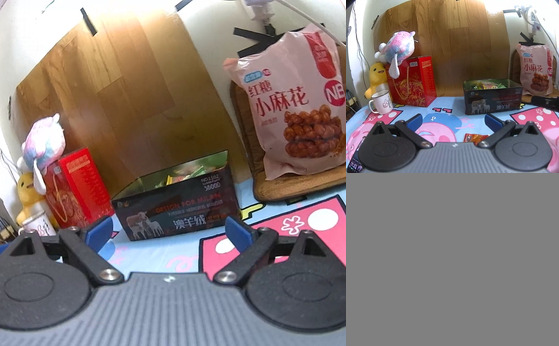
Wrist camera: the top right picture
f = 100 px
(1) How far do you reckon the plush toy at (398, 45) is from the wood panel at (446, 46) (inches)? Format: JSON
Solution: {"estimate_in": 8.1}
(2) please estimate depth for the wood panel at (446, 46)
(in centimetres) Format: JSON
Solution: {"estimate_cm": 40.2}
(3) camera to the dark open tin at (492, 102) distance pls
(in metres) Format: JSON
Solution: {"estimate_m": 0.289}
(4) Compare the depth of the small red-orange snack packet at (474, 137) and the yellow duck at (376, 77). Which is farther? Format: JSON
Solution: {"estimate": "yellow duck"}
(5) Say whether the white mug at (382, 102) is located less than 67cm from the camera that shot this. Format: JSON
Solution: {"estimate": true}
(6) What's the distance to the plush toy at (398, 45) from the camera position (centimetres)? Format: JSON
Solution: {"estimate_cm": 29.8}
